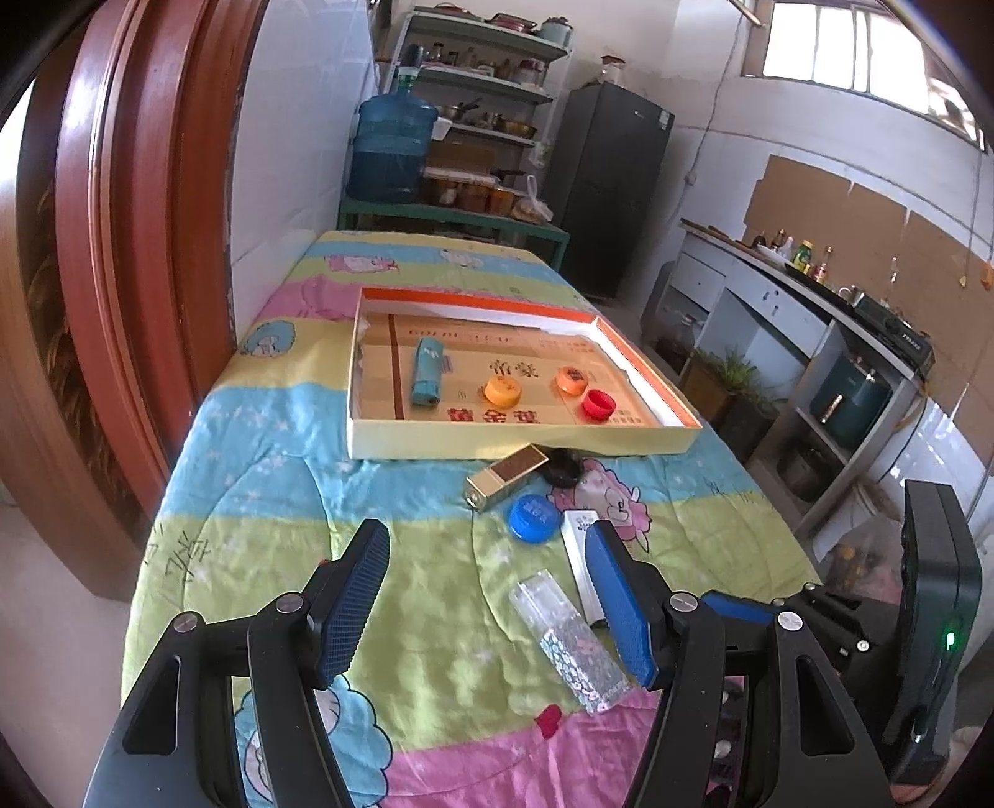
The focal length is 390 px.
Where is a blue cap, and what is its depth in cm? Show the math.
Position in the image: (532, 516)
Endpoints: (513, 499), (551, 537)
Size in the image = √((551 - 513)² + (537 - 499)²) = 54 px
Real size ≈ 3.2 cm
Depth = focal length × real size / size in the image = 390 × 3.2 / 54 = 23.1 cm
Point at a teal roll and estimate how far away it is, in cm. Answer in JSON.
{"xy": [426, 369], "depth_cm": 30.6}
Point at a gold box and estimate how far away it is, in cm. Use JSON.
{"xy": [504, 475], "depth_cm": 23.6}
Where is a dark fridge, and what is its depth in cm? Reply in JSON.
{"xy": [605, 187], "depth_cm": 192.6}
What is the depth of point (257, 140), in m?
0.237
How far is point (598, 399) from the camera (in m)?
0.351
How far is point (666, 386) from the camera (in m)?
0.361
